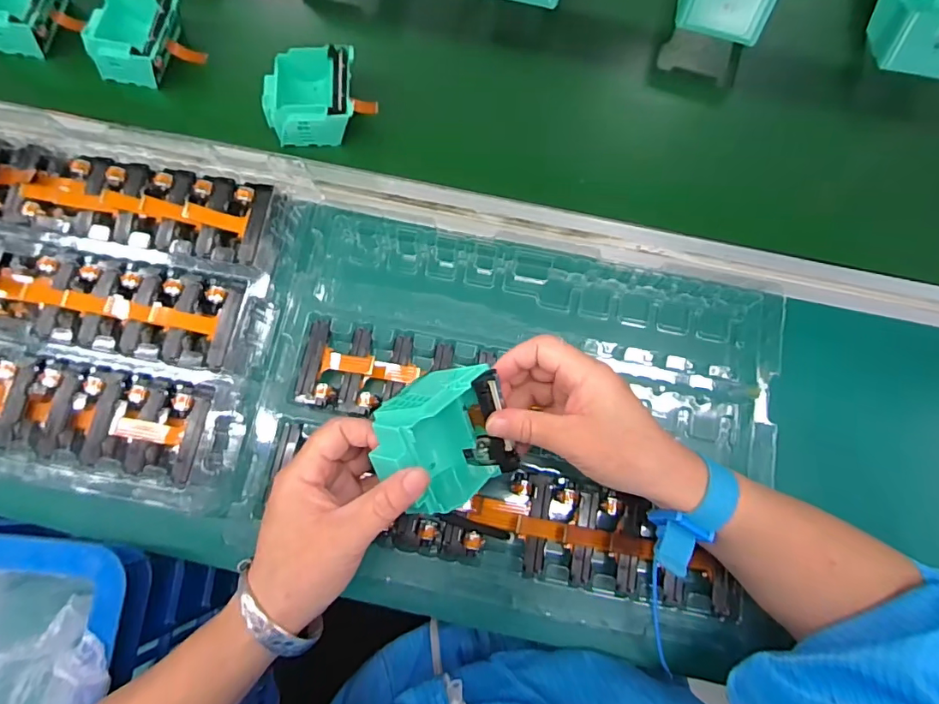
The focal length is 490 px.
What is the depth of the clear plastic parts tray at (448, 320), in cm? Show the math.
Edge pixels: (233, 372), (774, 477)
Real size ≈ 43.2 cm
Size in the image = √((774 - 233)² + (477 - 372)²) = 551 px
Distance from the camera = focal length × real size / size in the image = 490 × 43.2 / 551 = 38.4 cm
